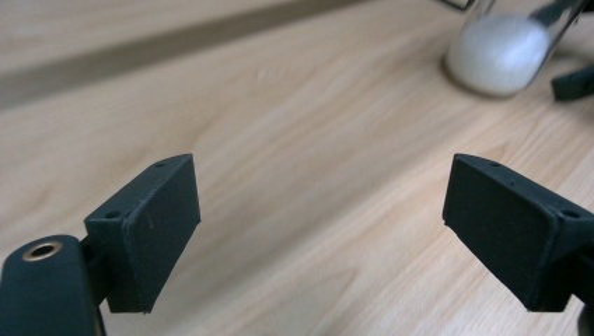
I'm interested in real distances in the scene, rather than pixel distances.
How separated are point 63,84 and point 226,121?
0.499 feet

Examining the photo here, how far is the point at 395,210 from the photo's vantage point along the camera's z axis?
0.223 m

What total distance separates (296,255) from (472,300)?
0.114 metres

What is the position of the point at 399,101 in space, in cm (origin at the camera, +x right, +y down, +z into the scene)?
(10.2, -6.7, 30.3)

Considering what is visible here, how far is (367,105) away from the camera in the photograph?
29.3 cm

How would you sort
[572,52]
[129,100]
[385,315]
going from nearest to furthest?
1. [385,315]
2. [129,100]
3. [572,52]

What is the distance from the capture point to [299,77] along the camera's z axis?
1.022 feet

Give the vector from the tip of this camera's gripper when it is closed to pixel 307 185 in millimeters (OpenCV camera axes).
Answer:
(-2, 5, 113)

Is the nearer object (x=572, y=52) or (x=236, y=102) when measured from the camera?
(x=236, y=102)

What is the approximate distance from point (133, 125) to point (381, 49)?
11.15 inches

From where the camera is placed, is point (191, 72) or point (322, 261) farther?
point (191, 72)

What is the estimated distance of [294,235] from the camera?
0.202 meters

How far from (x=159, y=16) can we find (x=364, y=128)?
0.287 metres

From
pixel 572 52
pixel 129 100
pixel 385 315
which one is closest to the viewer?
pixel 385 315

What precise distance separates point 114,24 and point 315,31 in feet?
0.767

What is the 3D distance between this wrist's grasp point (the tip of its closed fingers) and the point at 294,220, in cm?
10.0

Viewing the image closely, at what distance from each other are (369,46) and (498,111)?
0.520ft

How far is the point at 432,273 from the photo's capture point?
19.6 centimetres

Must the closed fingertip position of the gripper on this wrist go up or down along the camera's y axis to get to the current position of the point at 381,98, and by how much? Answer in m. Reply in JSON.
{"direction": "up", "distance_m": 0.077}

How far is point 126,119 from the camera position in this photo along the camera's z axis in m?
0.251

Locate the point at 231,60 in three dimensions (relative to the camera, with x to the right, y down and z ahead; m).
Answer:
(-0.069, -0.113, 0.320)

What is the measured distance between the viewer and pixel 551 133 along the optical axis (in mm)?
298

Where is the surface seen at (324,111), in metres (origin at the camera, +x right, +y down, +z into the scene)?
(0.025, -0.053, 0.281)

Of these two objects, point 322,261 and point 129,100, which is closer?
point 322,261

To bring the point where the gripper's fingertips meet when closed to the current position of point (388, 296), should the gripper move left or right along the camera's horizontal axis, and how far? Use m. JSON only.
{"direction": "right", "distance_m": 0.046}

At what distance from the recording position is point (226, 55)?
32.5 cm

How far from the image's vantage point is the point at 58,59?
0.292 m
